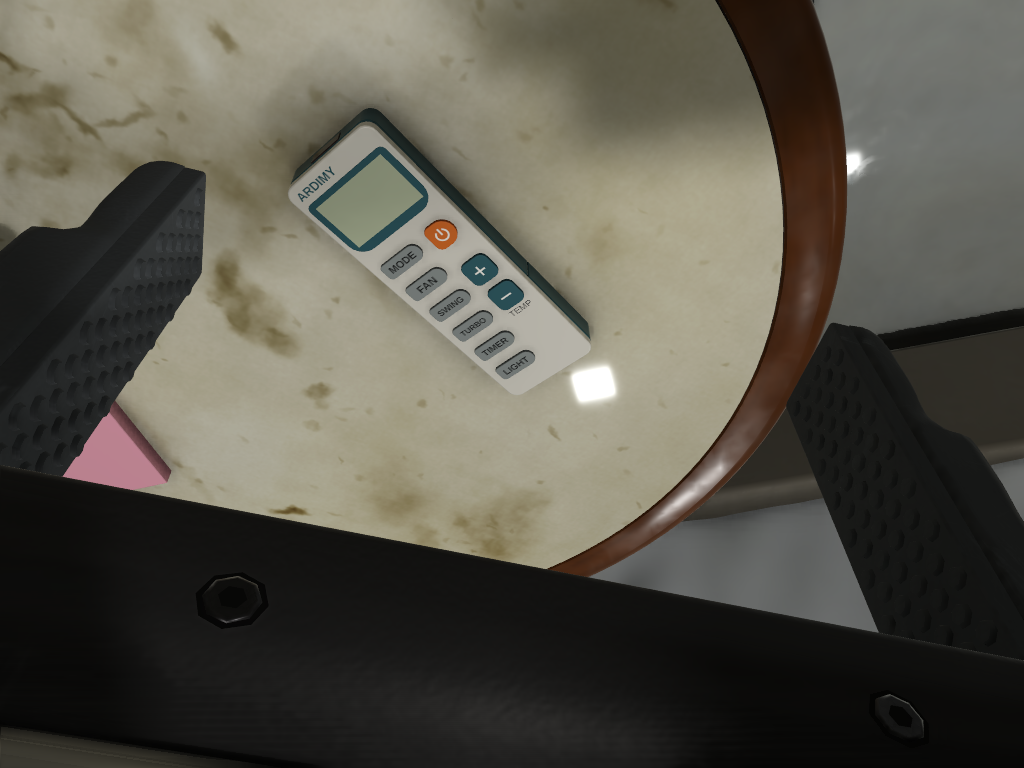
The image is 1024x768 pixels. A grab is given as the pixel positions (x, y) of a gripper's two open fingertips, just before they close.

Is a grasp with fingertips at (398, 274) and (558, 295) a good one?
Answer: No

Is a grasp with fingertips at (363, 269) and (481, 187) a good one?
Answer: Yes

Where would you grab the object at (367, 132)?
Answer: [[395, 301], [511, 216]]

